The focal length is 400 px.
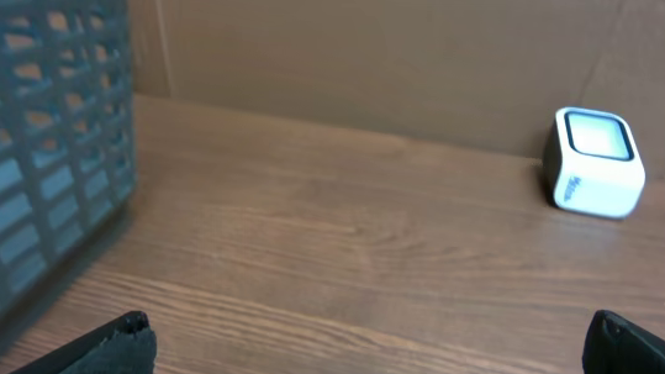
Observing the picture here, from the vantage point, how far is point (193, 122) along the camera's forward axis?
61.1 cm

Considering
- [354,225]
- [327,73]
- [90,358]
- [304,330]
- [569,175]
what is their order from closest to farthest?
[90,358] → [304,330] → [354,225] → [569,175] → [327,73]

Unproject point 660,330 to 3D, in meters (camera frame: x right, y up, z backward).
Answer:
(0.268, -0.117, -0.309)

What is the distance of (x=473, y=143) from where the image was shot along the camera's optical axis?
2.001 feet

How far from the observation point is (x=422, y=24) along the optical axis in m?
0.554

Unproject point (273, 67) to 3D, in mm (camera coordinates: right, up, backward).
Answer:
(-95, 193, -656)

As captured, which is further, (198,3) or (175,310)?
(198,3)

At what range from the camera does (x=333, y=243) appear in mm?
384

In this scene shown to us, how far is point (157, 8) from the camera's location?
2.199 feet

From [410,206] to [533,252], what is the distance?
134 mm

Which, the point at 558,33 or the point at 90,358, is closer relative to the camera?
the point at 90,358

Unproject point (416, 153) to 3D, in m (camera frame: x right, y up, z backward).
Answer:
(0.120, 0.047, -0.566)

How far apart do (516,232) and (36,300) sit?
42.3cm

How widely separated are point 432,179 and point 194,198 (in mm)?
284

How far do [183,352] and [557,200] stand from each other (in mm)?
420

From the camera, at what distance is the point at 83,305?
30.3 cm

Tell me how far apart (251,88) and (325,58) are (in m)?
0.146

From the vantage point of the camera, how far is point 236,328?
29.2cm

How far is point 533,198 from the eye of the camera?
0.479 m

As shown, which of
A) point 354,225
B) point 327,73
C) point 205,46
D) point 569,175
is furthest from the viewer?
point 205,46

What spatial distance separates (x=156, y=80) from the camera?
2.428 ft

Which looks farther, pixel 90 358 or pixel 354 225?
pixel 354 225

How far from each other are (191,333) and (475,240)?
275mm
